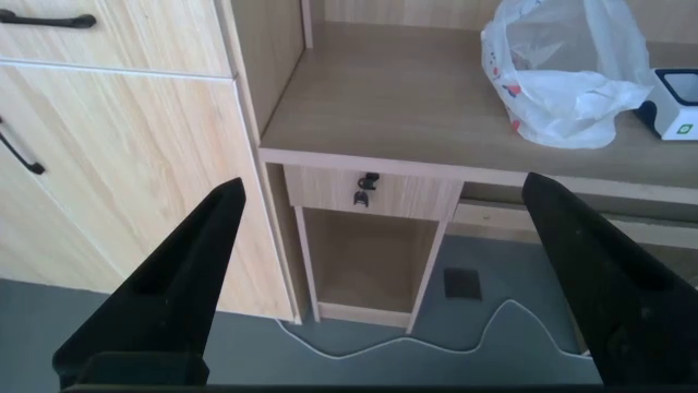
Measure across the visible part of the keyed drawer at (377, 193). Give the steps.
Actual span ≈ 27.2 cm
Edges: (287, 185), (454, 201)
Apparent span = √((454 - 287)² + (201 - 185)²) = 168 px
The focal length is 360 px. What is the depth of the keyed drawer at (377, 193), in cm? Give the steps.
Distance = focal length × actual span / apparent span = 360 × 27.2 / 168 = 58.3 cm
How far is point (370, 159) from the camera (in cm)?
51.8
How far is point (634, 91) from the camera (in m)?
0.46
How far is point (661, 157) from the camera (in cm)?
53.6
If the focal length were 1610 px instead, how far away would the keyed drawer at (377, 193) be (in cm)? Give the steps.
Distance = focal length × actual span / apparent span = 1610 × 27.2 / 168 = 260.7 cm
